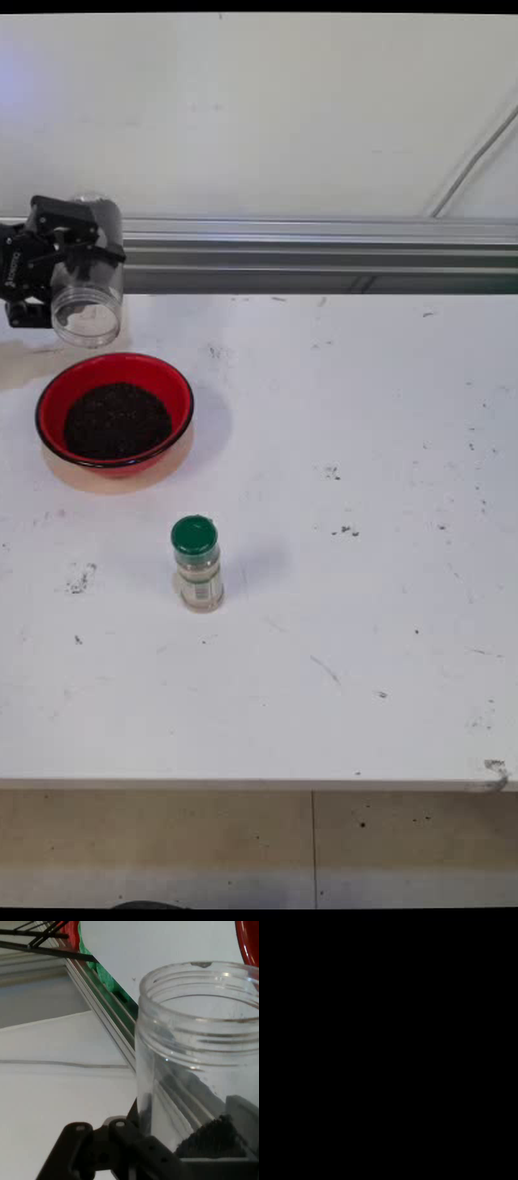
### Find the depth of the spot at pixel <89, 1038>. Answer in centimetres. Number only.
82.7

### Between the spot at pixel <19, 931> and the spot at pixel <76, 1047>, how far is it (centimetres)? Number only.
42.2

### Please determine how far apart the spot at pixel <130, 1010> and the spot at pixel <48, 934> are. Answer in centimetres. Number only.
28.0

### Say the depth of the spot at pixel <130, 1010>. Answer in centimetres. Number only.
80.8

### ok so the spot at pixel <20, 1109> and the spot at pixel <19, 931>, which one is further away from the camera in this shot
spot at pixel <19, 931>

